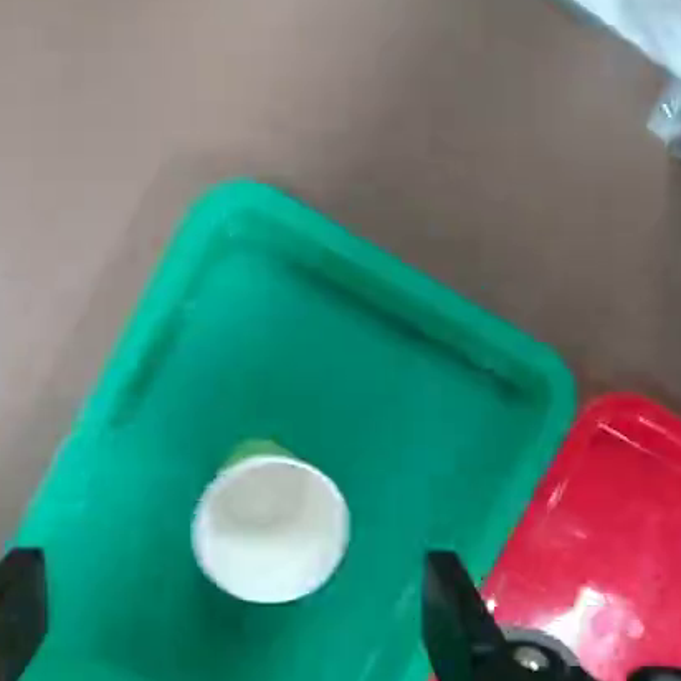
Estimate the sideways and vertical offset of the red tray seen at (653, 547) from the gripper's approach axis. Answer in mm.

265 millimetres right; 119 millimetres down

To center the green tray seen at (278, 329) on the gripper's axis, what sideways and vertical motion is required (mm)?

8 millimetres right; 32 millimetres up

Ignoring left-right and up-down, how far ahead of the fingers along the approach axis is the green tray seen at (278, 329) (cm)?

About 25.7 centimetres

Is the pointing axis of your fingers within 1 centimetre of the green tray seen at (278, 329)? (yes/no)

No

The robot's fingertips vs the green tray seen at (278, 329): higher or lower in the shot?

Lower

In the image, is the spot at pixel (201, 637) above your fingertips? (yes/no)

No

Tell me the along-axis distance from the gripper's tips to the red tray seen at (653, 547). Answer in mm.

About 272 millimetres

